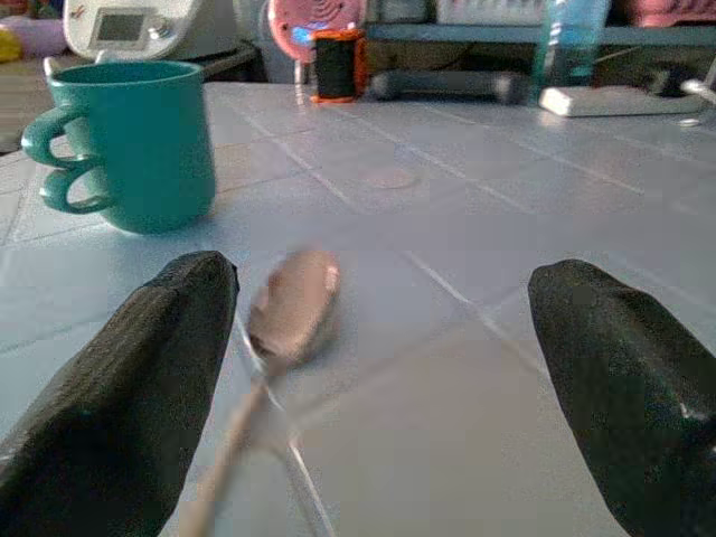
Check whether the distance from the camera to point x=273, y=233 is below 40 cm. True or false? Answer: True.
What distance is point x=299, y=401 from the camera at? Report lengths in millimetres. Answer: About 172 mm.
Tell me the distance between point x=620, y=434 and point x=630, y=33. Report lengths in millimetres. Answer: About 677 mm.
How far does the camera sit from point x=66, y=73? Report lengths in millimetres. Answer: About 248 mm.
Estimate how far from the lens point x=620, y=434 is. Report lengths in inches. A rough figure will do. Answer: About 3 in.
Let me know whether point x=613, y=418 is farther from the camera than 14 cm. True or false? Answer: False.
